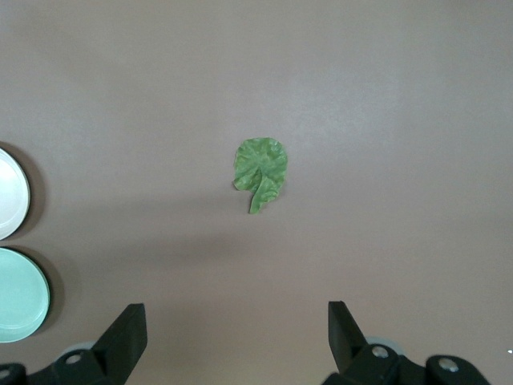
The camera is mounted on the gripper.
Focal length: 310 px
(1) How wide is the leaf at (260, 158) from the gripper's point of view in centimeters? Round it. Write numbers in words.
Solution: Nine centimetres.
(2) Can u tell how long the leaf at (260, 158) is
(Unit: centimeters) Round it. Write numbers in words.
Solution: Fourteen centimetres.
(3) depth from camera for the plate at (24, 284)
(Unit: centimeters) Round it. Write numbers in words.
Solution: Sixty-two centimetres.
